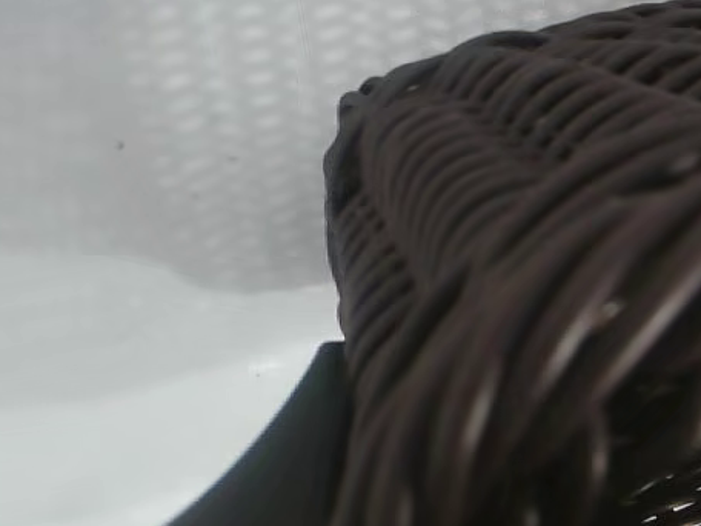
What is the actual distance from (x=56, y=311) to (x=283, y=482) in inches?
6.47

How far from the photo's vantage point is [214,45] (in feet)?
0.68

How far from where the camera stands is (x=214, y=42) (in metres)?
0.21

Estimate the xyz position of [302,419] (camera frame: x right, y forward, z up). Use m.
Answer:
(-0.006, 0.095, -0.018)

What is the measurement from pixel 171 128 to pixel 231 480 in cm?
14.6

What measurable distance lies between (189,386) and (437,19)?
0.444 feet

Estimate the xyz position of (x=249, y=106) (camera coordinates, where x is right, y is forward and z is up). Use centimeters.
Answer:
(-2.7, 21.6, 4.2)

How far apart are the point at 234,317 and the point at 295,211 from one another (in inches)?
1.55

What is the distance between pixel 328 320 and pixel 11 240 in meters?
0.10

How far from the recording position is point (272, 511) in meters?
0.08

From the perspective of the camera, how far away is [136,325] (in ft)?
0.78

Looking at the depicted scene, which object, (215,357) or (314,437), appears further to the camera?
(215,357)

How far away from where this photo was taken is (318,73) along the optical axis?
21.7 centimetres

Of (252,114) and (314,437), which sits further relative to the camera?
(252,114)

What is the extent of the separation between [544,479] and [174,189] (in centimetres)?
16.5

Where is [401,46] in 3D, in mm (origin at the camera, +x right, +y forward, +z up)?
(14, 218, 60)

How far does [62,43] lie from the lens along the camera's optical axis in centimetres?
19.6

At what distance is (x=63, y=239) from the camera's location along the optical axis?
0.22 metres

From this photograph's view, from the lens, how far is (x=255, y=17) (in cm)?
20.5

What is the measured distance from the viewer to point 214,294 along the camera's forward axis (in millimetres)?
242
